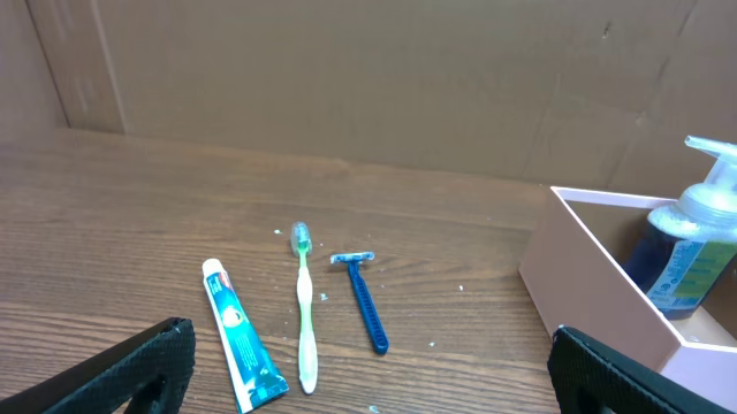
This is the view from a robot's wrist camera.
What side-to-side motion aligns the claw with the blue razor (centimetres)? Number only. Use signs: + is right.
-2.0
Guess how far the blue razor is from the lens. I need it in centimetres. Number only.
37.1
